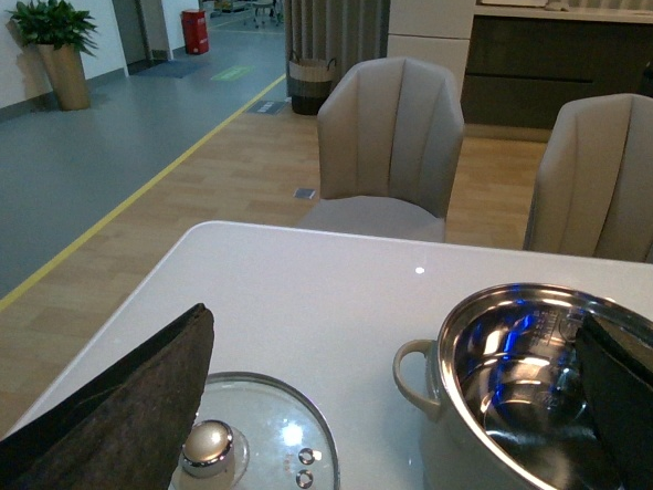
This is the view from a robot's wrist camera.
Left/right offset of the lid at (291, 451) with respect to the end effector in cm? Just the number. Positive means left.
7.0
Left/right offset of the pot at (509, 424) with respect to the end effector in cm? Just the number. Count left as positive.
-14.5
With 10cm more along my pointing direction, would I still be short of the pot at (509, 424)? Reply YES or NO.
YES
How far ahead of the fingertips is the lid at (291, 451), measured along the gripper's pointing direction in cm? Just the number.
19.3
